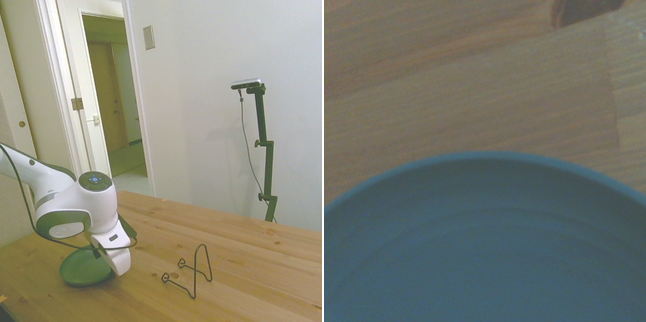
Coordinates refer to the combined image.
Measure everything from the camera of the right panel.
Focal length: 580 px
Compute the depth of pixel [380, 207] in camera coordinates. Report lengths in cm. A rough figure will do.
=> Around 19 centimetres.
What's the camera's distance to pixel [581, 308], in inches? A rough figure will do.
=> Around 7 inches.
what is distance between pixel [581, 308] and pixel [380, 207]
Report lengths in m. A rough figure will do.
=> Around 0.07 metres.
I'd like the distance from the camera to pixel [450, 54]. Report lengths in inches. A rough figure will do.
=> Around 9 inches.
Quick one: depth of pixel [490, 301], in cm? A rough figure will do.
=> Around 18 centimetres.
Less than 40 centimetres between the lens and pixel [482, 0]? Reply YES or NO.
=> YES.
